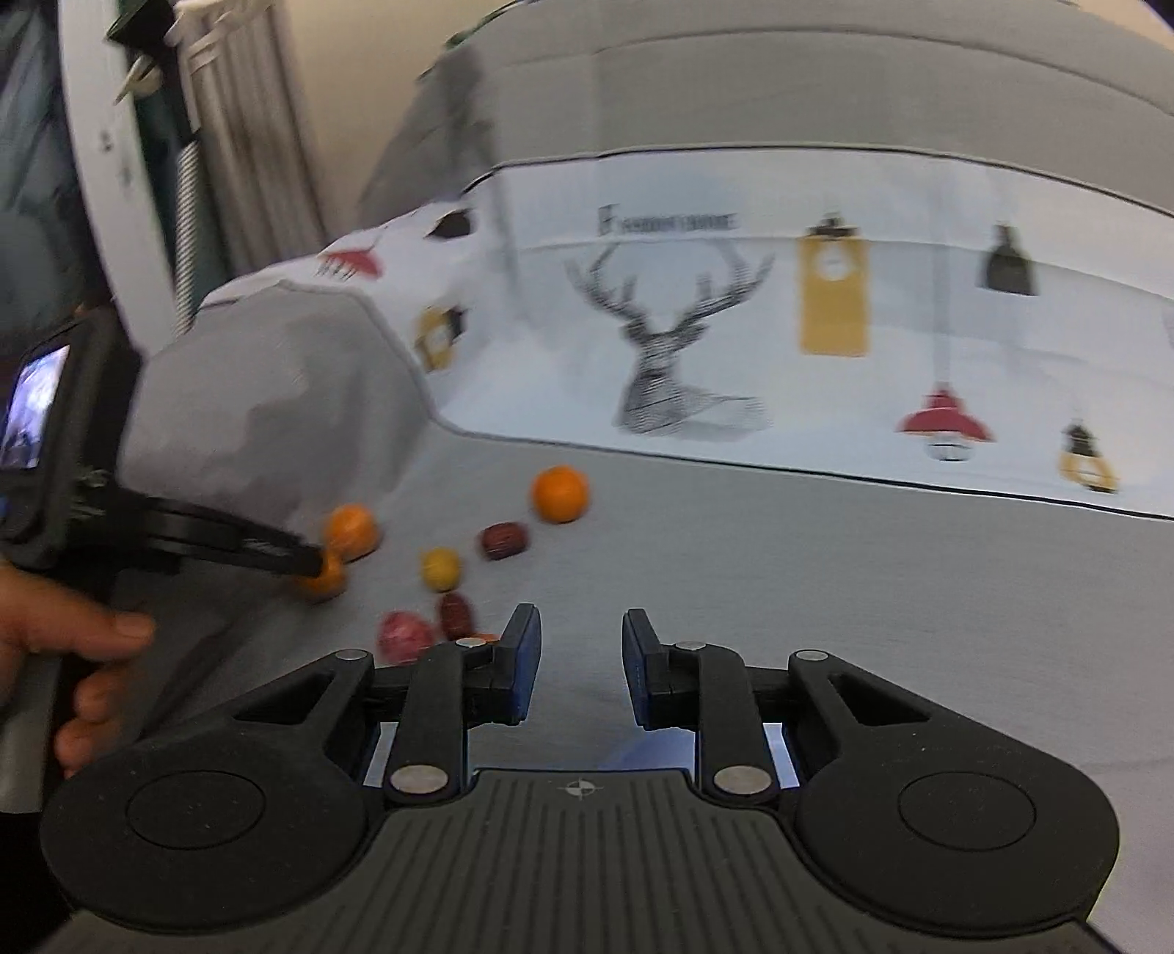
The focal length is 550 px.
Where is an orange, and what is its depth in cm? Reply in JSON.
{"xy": [560, 494], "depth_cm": 36.0}
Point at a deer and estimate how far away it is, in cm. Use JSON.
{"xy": [658, 402], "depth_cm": 45.7}
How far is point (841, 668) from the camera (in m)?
0.083
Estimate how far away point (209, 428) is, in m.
0.290
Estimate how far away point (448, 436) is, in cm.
47.0
